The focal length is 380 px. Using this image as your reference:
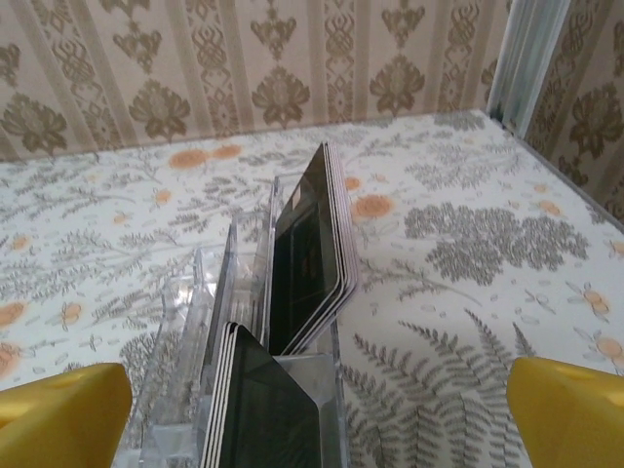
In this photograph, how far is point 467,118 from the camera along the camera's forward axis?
0.433 m

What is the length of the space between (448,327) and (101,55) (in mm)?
421

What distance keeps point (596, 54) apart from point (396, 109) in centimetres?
20.5

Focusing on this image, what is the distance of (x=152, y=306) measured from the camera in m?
0.251

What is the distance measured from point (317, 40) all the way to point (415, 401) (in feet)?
1.221

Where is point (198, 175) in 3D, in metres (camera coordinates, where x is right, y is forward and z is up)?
(-0.113, 0.370, 0.056)

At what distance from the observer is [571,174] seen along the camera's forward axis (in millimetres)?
411

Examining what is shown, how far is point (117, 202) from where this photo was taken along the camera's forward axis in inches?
13.52

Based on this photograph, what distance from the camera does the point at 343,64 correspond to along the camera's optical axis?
1.422 feet

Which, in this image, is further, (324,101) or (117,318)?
(324,101)

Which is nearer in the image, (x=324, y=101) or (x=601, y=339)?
(x=601, y=339)

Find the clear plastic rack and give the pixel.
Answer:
(186, 391)

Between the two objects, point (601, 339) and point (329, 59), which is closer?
point (601, 339)

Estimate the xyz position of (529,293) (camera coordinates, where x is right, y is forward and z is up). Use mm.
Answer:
(139, 243, -39)

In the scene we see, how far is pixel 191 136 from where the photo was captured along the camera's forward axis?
1.516ft

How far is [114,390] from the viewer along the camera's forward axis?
8.8 cm

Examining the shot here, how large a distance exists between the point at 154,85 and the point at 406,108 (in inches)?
11.76

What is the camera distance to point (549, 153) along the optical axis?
44.1cm
